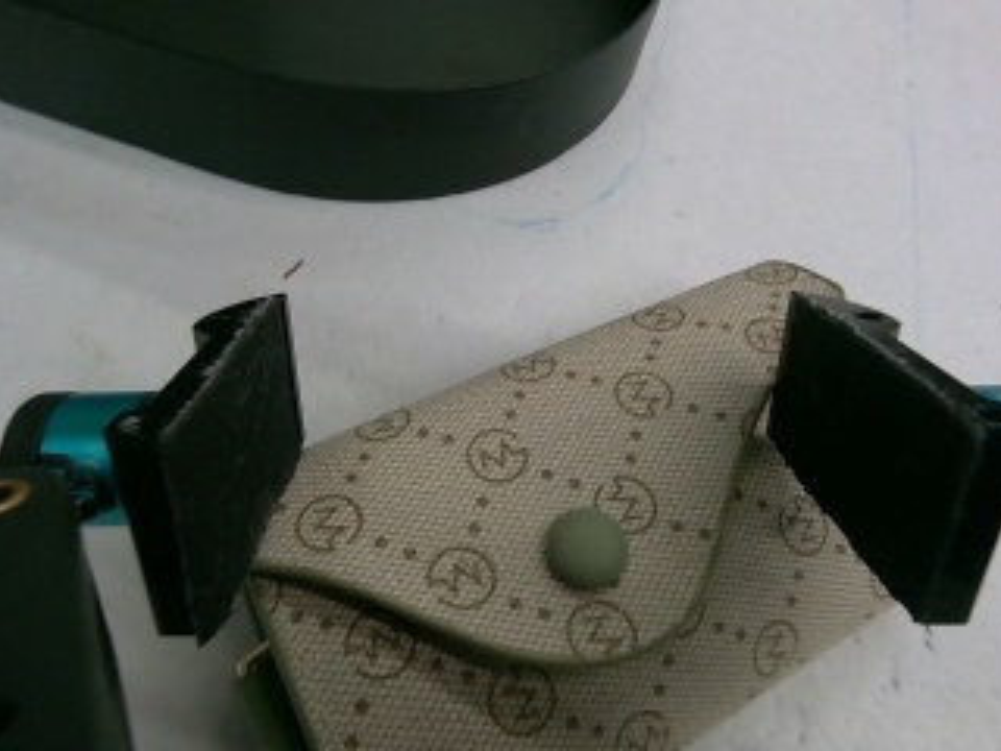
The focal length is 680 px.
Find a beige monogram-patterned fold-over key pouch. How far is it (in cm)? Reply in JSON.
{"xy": [558, 567], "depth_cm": 8.3}
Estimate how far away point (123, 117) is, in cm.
13.2
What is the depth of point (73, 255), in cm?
12.8
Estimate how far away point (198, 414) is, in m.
0.065
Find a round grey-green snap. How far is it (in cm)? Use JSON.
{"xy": [586, 536], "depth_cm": 8.4}
